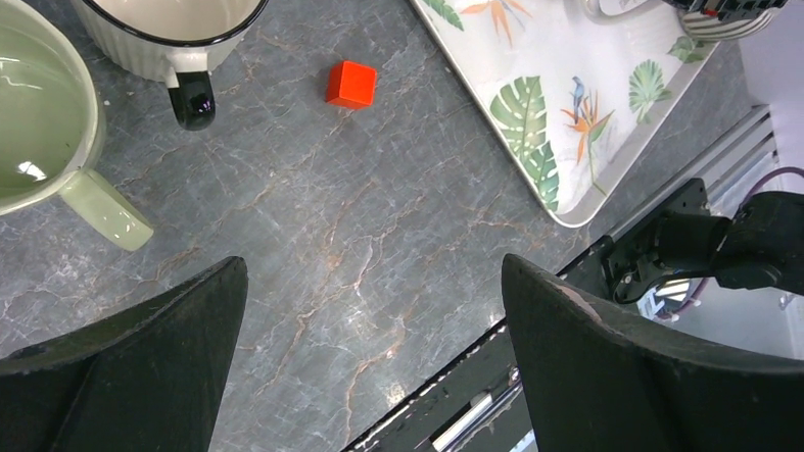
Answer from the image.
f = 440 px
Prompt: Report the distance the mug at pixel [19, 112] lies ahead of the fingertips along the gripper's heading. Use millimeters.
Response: 109 millimeters

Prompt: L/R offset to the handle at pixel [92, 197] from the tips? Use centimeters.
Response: Left by 12 centimeters

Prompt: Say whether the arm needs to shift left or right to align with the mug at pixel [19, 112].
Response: Left

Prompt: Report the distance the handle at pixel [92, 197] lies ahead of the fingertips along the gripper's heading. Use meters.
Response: 0.04 meters

